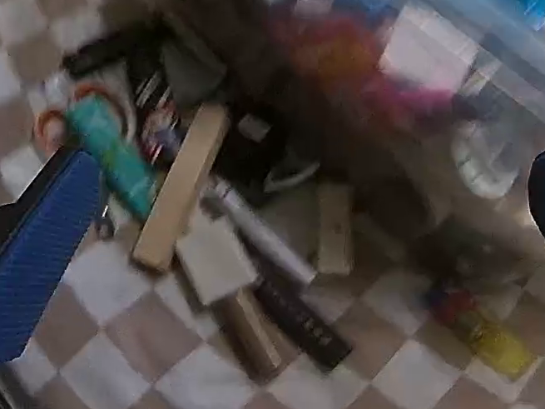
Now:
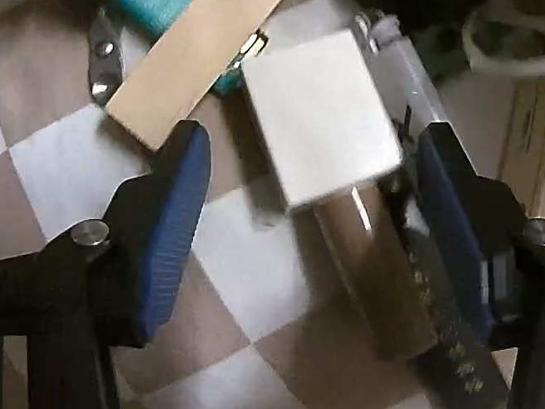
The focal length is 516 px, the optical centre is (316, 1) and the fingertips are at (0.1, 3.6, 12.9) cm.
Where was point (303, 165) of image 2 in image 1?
[208, 287]
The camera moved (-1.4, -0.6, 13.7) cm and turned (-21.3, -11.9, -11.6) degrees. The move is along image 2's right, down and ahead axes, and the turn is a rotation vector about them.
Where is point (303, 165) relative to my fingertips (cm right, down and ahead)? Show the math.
Match in image 1: (208, 287)
Lens distortion: too large to triangulate
Depth by eye ~ 12.5 cm
Right of the camera = (x - centre x) * depth / focal length = (303 - 316) * 12.5 / 516 = -0.3 cm
Down from the camera = (y - centre y) * depth / focal length = (165 - 1) * 12.5 / 516 = 4.0 cm
From the fingertips = (right, down, depth) - fingertips = (-0.3, 4.0, 12.5) - (0.1, 3.6, 12.9) = (-0.4, 0.4, -0.4) cm
Between the fingers? yes
